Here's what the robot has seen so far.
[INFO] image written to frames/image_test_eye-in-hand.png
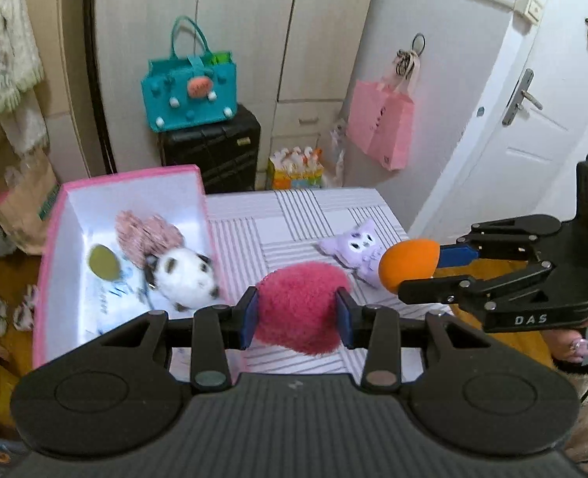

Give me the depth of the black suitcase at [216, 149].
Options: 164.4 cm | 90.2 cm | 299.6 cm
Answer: 90.2 cm
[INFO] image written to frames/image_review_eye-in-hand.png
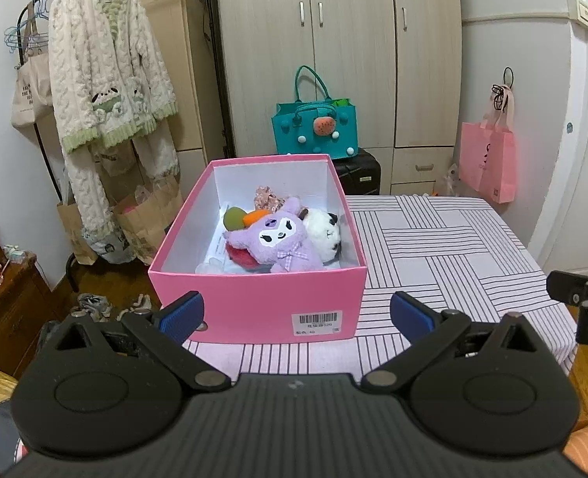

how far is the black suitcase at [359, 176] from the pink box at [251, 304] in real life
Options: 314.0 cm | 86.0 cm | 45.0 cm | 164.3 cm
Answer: 86.0 cm
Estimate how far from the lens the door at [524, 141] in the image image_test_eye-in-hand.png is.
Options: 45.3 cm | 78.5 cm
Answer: 78.5 cm
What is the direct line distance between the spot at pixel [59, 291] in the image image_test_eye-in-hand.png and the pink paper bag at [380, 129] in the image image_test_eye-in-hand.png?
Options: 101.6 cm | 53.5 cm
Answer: 101.6 cm
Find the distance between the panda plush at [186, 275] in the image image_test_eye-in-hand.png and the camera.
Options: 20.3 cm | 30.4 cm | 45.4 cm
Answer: 30.4 cm
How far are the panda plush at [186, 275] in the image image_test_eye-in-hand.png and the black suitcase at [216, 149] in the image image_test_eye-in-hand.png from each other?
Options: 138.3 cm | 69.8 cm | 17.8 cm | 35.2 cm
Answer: 69.8 cm
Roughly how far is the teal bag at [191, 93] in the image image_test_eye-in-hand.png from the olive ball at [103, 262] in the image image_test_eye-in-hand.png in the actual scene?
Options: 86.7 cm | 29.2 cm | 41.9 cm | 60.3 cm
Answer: 60.3 cm
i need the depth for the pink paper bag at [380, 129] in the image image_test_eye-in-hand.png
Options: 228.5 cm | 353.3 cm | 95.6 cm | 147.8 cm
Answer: 95.6 cm
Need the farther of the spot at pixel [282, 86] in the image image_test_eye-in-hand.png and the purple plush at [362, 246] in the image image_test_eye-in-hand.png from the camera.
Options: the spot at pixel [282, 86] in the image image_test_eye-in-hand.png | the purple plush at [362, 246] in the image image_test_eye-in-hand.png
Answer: the spot at pixel [282, 86] in the image image_test_eye-in-hand.png
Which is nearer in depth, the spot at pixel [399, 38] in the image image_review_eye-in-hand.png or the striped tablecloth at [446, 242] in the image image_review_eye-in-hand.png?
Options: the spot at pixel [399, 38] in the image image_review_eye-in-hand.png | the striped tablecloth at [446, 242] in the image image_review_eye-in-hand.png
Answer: the striped tablecloth at [446, 242] in the image image_review_eye-in-hand.png
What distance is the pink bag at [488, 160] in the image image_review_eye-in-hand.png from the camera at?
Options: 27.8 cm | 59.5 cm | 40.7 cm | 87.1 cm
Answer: 87.1 cm
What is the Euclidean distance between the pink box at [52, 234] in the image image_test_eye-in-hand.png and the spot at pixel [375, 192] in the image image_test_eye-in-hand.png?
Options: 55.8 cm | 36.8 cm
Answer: 55.8 cm
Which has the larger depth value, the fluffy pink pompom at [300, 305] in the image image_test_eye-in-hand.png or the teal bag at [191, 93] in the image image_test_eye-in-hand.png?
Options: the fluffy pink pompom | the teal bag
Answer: the teal bag
